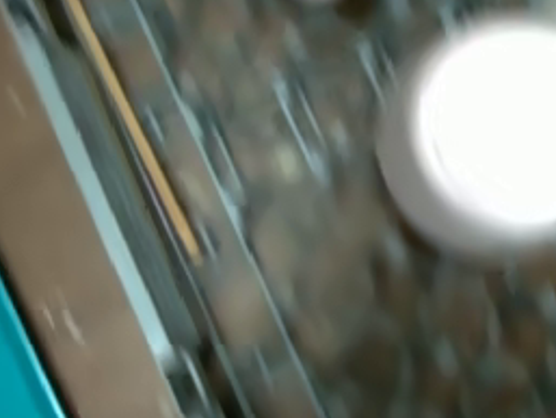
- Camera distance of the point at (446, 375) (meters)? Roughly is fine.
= 0.38
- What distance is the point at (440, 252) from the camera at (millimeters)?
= 389
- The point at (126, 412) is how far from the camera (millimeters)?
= 399
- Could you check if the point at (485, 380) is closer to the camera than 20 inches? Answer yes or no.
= Yes
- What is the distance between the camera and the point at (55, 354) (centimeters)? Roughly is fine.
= 40
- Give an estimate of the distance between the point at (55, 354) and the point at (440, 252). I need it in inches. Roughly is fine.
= 9
